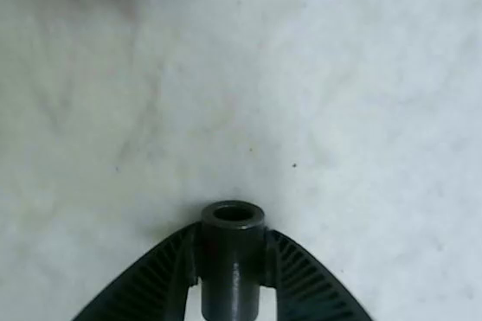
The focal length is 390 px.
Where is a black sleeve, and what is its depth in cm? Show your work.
Pixel: (232, 275)
Edges: (200, 264), (267, 265)
Size in the image = √((267 - 200)² + (265 - 264)²) = 67 px
True size ≈ 1.9 cm
Depth = focal length × true size / size in the image = 390 × 1.9 / 67 = 11.1 cm
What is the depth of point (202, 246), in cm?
11.3
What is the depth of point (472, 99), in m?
0.109
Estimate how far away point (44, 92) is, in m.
0.107
